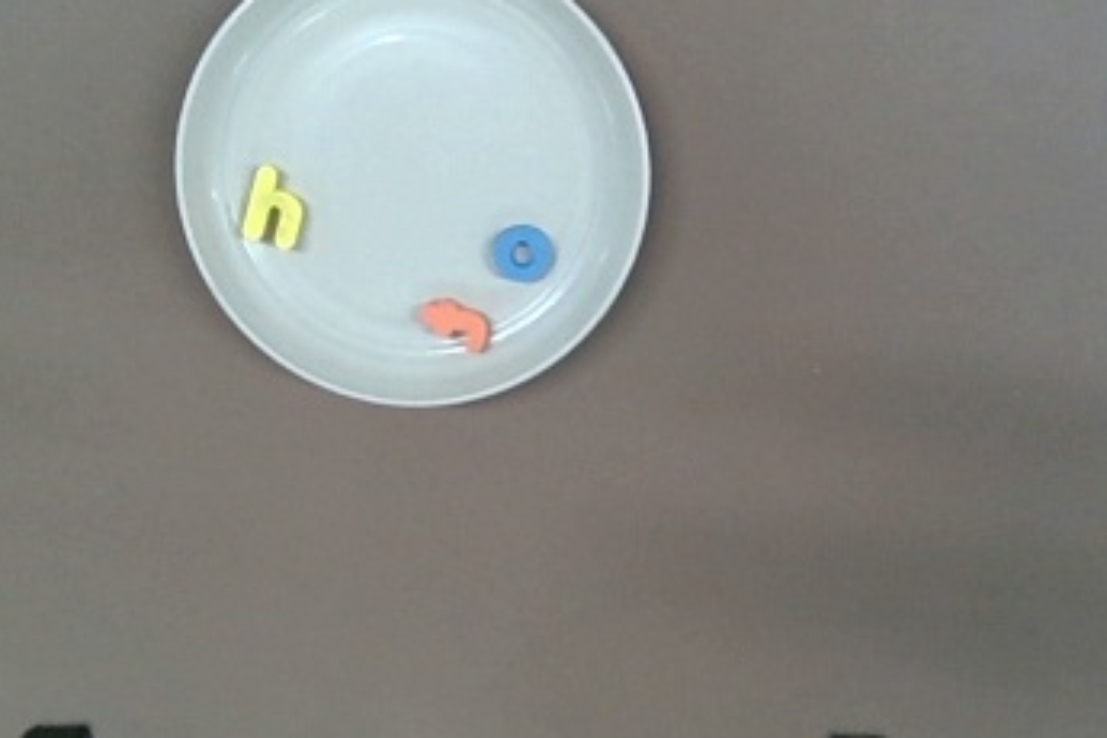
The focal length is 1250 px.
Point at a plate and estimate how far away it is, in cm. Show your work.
Location: (412, 162)
Endpoints: (178, 171), (649, 171)
Apparent span = 649 − 178 = 471 px
Actual span ≈ 19.9 cm
Distance = focal length × actual span / apparent span = 1250 × 19.9 / 471 = 52.8 cm
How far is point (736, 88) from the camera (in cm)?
53.6
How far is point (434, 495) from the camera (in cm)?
57.9
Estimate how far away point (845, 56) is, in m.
0.532
